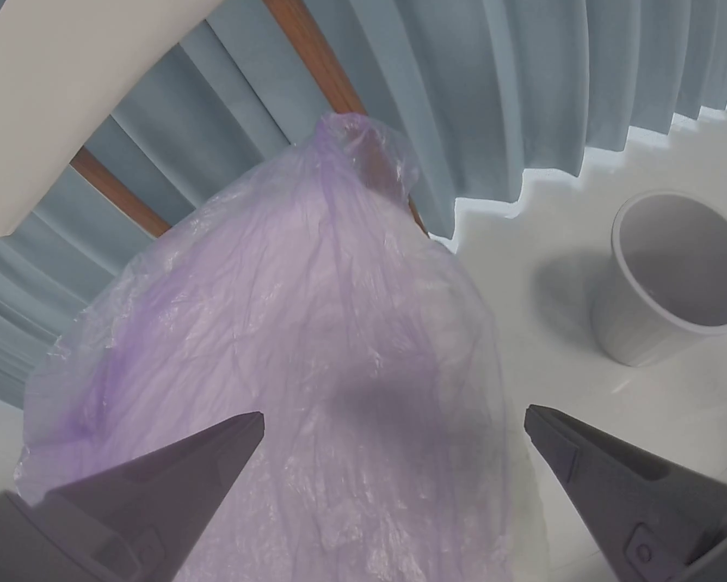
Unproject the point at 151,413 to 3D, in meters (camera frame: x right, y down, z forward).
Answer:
(-0.151, 0.087, 0.166)

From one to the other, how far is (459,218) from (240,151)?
541 mm

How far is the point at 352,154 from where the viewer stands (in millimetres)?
174

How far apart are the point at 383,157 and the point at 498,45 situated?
409mm

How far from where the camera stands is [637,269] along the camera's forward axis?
37.5 centimetres

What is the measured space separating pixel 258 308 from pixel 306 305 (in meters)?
0.036

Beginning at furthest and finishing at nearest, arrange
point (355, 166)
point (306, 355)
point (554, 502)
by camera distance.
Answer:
point (554, 502) > point (355, 166) > point (306, 355)

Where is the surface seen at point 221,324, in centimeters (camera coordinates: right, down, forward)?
(-9.2, 2.2, 17.3)

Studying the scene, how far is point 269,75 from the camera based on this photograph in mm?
334

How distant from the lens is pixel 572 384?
1.365ft

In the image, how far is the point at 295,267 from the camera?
16.6 centimetres

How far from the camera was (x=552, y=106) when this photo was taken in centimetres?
44.3

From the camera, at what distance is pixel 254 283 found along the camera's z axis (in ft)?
0.573

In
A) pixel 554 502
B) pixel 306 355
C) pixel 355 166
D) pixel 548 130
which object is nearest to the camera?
pixel 306 355

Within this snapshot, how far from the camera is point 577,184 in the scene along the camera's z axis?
579 millimetres

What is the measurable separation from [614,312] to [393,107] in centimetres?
47.2

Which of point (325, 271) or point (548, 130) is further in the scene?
point (548, 130)

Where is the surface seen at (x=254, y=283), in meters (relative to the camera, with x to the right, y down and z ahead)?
(-0.069, -0.004, 0.174)

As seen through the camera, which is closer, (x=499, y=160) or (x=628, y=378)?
(x=628, y=378)

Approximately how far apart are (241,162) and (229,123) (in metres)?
0.103

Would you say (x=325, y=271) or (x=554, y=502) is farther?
(x=554, y=502)

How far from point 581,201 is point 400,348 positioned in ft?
2.373

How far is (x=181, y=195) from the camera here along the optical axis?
45.7 centimetres
